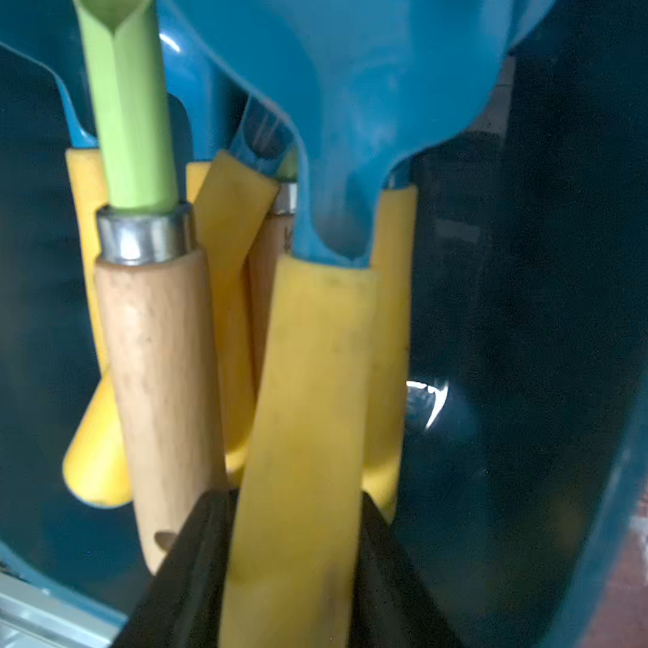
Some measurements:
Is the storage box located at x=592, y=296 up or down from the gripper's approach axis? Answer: Up.
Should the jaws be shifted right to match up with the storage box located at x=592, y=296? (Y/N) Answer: Y.
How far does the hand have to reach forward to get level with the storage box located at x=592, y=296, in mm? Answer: Approx. 8 mm.
